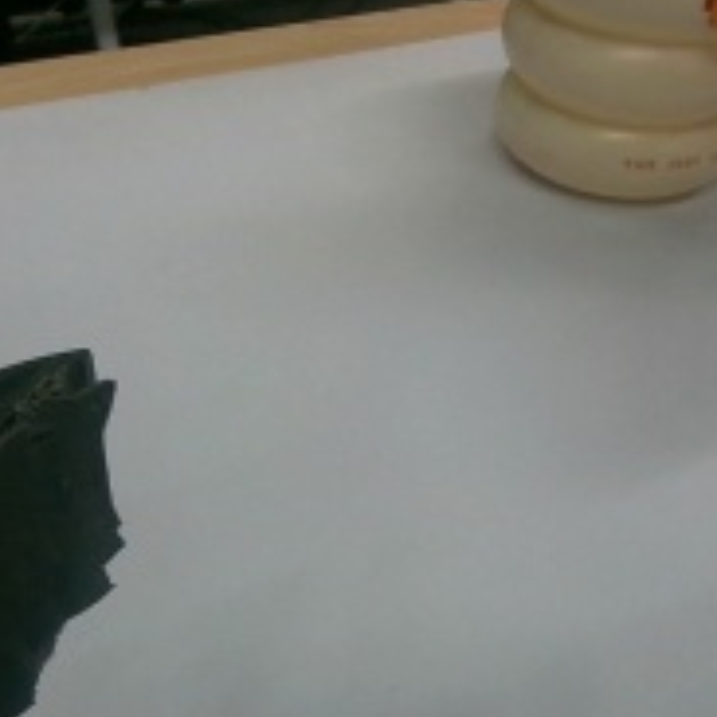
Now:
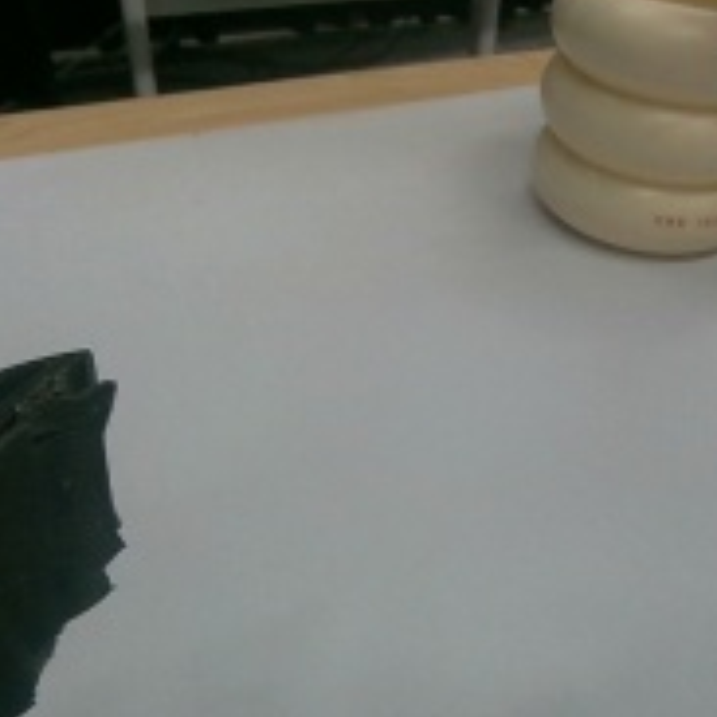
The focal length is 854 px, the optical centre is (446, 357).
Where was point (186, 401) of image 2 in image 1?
[135, 365]
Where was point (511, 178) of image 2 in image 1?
[476, 125]
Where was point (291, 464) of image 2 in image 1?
[247, 427]
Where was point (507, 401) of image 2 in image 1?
[472, 355]
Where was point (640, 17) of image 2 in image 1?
out of view
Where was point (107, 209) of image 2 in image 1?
[52, 168]
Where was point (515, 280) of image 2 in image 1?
[480, 229]
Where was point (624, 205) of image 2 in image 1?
[592, 149]
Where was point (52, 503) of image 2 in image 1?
on the gripper
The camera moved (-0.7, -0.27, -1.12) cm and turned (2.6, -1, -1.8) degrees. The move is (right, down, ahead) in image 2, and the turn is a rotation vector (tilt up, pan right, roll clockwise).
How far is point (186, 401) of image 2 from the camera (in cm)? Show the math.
Same point in image 1: (135, 365)
Lens distortion: small
Corrected for the turn = (135, 365) rotated by (-2.6, 1, 1.8) degrees = (151, 394)
Shift in x = 151 − 186 = -35 px
Pixels from centre = 151 − 446 = -295 px
Depth = (focal length × move right − pixels from centre × move ahead) ÷ shift = (854 × (-0.7) − (-295) × (-1.12)) ÷ (-35) = (-597.8 − 330.4) ÷ (-35) = -928.2 ÷ (-35) = 26.5 cm
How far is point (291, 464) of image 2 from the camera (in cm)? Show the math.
Same point in image 1: (247, 427)
Lens distortion: small
Corrected for the turn = (247, 427) rotated by (-2.6, 1, 1.8) degrees = (259, 460)
Shift in x = 259 − 291 = -32 px
Pixels from centre = 259 − 446 = -187 px
Depth = (focal length × move right − pixels from centre × move ahead) ÷ shift = (854 × (-0.7) − (-187) × (-1.12)) ÷ (-32) = (-597.8 − 209.44) ÷ (-32) = -807.24 ÷ (-32) = 25.2 cm
